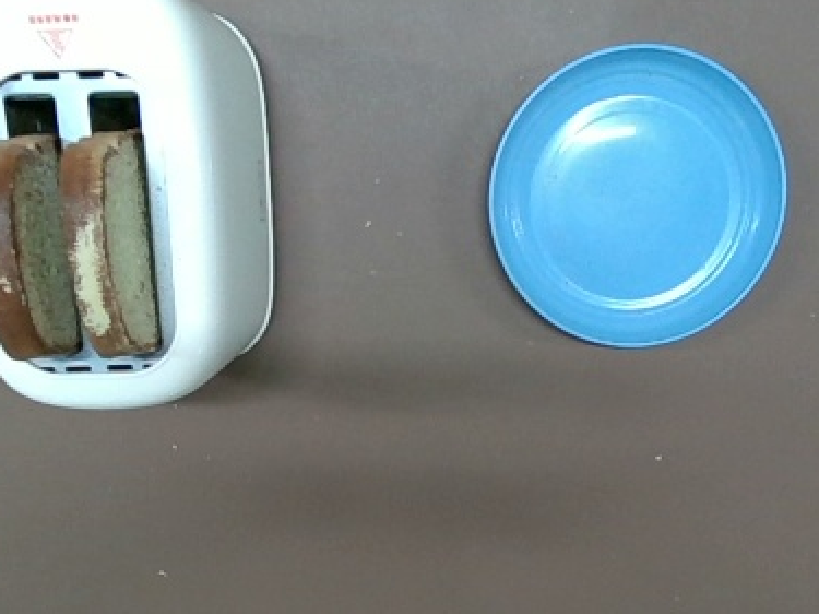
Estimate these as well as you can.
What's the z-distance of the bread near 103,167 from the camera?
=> 370 mm
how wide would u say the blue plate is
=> 196 mm
